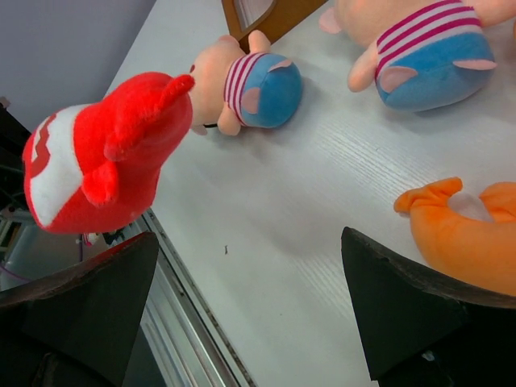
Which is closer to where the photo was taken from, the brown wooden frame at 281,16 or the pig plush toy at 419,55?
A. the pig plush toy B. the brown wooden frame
A.
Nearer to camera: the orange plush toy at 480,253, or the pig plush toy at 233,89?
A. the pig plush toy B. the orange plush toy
B.
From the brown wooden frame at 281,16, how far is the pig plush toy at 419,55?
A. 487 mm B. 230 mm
B.
